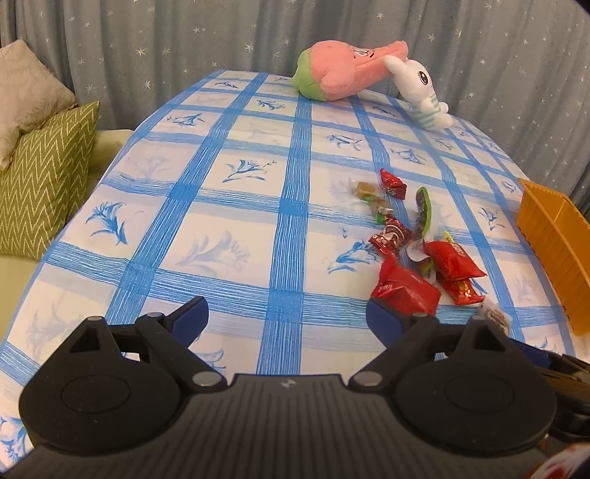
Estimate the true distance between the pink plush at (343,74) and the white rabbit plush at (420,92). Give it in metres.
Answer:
About 0.157 m.
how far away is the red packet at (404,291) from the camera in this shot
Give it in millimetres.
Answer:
About 186 mm.
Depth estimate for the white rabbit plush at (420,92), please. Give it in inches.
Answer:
About 17.2 in.
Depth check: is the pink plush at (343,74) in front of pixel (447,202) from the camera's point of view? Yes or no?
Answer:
No.
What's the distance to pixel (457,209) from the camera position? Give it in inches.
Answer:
About 12.6 in.
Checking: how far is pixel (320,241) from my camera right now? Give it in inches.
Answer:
About 9.7 in.
